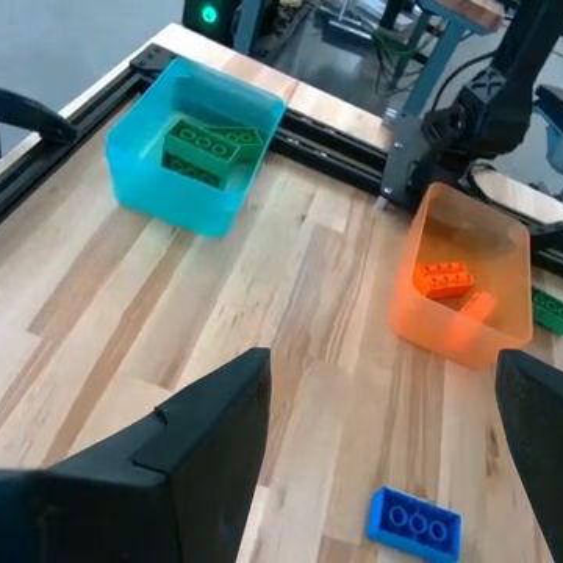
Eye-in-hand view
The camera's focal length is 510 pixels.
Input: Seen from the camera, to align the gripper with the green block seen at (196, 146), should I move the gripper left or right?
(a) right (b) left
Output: b
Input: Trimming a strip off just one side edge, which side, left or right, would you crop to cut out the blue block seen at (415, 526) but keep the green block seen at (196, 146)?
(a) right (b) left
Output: a
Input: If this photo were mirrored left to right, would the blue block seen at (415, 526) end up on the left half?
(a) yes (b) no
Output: a
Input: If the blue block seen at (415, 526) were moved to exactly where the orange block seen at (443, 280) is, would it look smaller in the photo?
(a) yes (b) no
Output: a
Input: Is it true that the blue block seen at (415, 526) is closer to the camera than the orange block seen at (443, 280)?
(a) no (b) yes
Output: b
